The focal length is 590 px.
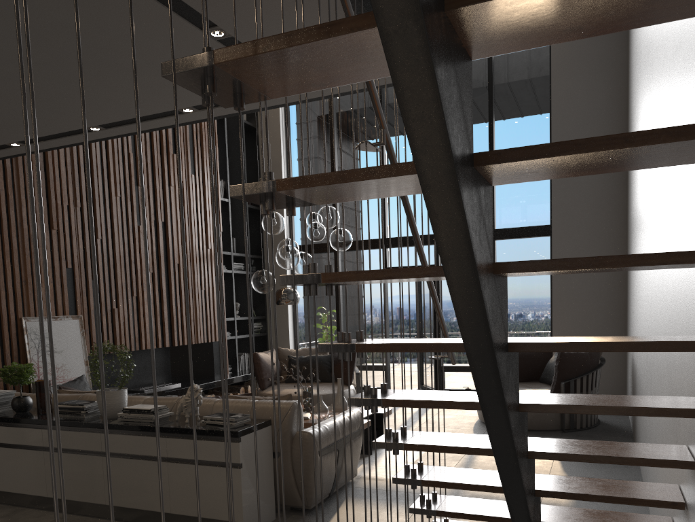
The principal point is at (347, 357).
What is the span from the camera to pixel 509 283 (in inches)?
352

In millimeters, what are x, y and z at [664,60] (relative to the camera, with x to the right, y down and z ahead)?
(1661, -1553, 3110)

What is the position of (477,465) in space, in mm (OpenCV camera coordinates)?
(1161, 958, 5307)

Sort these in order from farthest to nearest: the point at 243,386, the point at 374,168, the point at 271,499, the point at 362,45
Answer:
1. the point at 243,386
2. the point at 271,499
3. the point at 374,168
4. the point at 362,45

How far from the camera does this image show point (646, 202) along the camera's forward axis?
4400mm

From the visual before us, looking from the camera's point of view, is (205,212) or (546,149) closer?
(546,149)

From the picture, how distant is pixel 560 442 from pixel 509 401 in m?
0.71

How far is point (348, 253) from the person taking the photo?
32.5 ft

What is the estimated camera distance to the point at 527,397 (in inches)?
82.7

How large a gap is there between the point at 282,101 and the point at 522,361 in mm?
5109

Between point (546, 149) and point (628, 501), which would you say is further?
point (628, 501)

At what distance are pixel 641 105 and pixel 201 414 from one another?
4.39m

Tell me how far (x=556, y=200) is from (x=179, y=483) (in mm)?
6689

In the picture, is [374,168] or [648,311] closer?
[374,168]

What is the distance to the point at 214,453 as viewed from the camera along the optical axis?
3.79 m

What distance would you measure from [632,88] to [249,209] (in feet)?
19.5

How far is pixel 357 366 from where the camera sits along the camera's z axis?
9928 millimetres

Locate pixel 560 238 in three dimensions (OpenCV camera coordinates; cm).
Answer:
(299, -168, 835)

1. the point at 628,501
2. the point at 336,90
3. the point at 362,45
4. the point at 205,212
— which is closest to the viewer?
the point at 362,45

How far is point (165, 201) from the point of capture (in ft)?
25.2

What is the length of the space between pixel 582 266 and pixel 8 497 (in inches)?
186

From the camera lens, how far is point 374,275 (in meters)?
1.65

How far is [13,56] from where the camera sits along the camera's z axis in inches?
107
